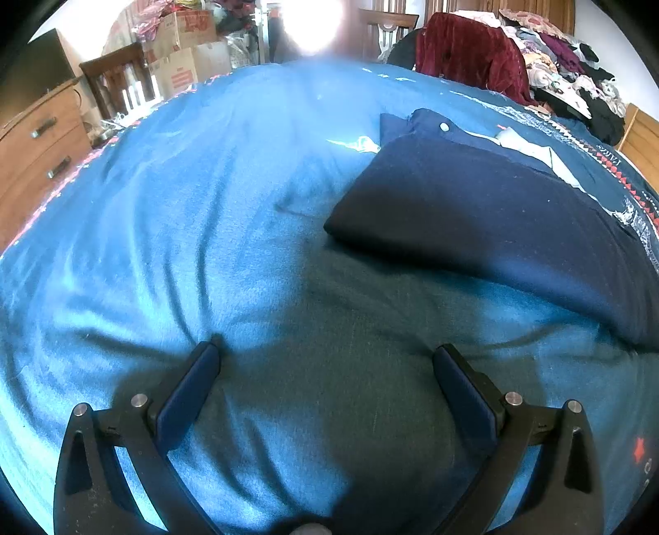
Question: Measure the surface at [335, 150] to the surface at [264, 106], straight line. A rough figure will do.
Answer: 15 cm

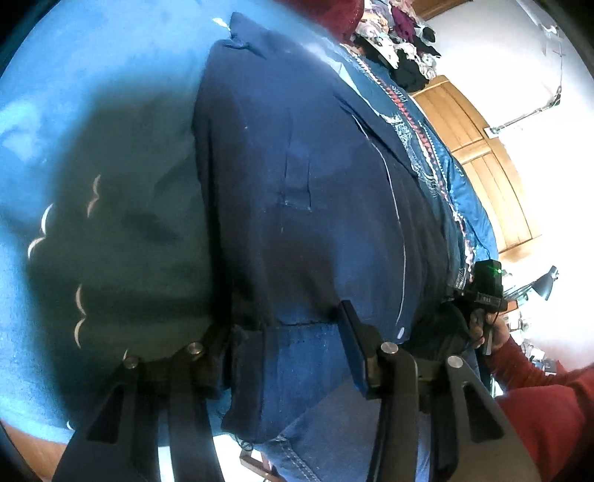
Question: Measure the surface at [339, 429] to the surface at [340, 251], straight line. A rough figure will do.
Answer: 13 cm

